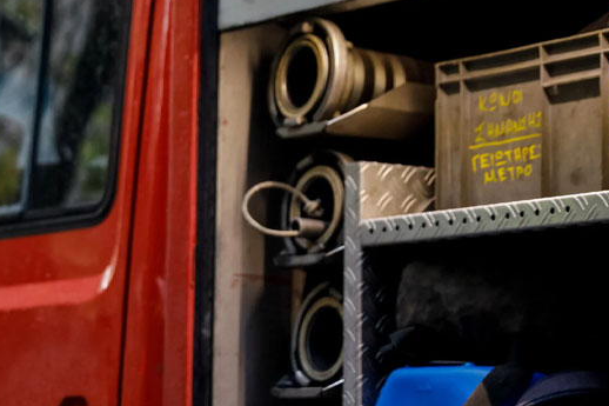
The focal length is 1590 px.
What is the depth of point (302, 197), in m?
3.588
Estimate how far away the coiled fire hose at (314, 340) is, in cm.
357.2
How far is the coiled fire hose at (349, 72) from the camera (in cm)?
359.2
